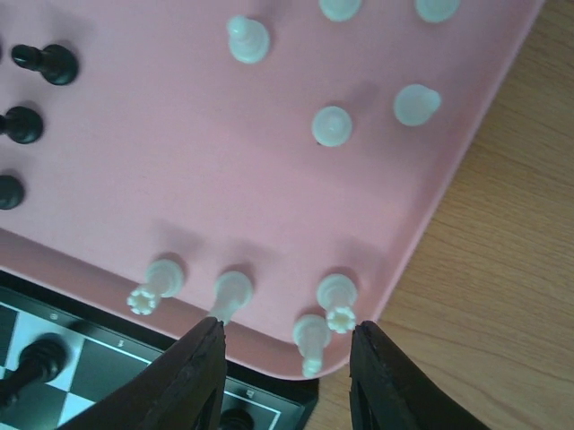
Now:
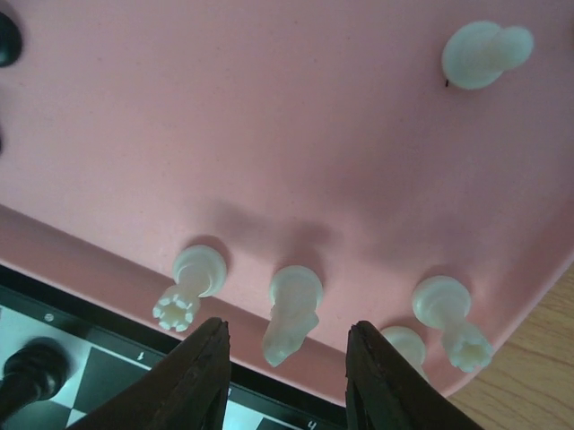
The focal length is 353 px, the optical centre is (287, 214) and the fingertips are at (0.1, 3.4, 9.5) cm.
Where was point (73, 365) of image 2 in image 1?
[70, 354]
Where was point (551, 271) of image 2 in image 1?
[398, 264]
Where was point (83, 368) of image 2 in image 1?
[78, 356]
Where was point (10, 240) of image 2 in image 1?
[27, 260]
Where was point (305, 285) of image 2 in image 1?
[240, 285]
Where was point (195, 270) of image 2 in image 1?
[160, 275]
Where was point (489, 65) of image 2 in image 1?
[339, 133]
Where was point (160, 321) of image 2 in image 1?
[133, 308]
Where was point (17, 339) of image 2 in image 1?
[30, 335]
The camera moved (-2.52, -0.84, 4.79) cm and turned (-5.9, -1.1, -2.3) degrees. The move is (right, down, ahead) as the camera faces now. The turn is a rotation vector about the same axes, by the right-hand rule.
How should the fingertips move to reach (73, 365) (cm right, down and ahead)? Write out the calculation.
Same point in image 1: (70, 354)
Lens distortion: small
With the camera's turn undone = (70, 354) rotated by (5.9, 1.1, 2.3) degrees = (82, 304)
Parallax in y = 304 - 365 = -61 px
Pixels from centre = 304 - 214 = 90 px
Depth = (focal length * move down - pixels from centre * move ahead) / parallax = (353 * (-0.84) - 90 * 4.79) / (-61) = (-296.52 - 431.1) / (-61) = -727.62 / (-61) = 11.9 cm
Right of the camera = (x - centre x) * depth / focal length = (73 - 287) * 11.9 / 353 = -7.2 cm
Down from the camera = (y - centre y) * depth / focal length = (365 - 214) * 11.9 / 353 = 5.1 cm
Offset = (right, down, depth) - fingertips = (-7.2, 5.1, 11.9) - (0.1, 3.4, 9.5) = (-7.3, 1.7, 2.4) cm
Between the fingers? no
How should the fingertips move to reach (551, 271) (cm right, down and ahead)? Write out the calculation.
Same point in image 1: (398, 264)
Lens distortion: small
With the camera's turn undone = (398, 264) rotated by (5.9, 1.1, 2.3) degrees = (403, 232)
Parallax in x = 403 - 551 = -148 px
Pixels from centre = 403 - 287 = 116 px
Depth = (focal length * move right - pixels from centre * move ahead) / parallax = (353 * (-2.52) - 116 * 4.79) / (-148) = (-889.56 - 555.64) / (-148) = -1445.2 / (-148) = 9.8 cm
Right of the camera = (x - centre x) * depth / focal length = (551 - 287) * 9.8 / 353 = 7.3 cm
Down from the camera = (y - centre y) * depth / focal length = (271 - 214) * 9.8 / 353 = 1.6 cm
Offset = (right, down, depth) - fingertips = (7.3, 1.6, 9.8) - (0.1, 3.4, 9.5) = (7.2, -1.8, 0.3) cm
Between the fingers? no
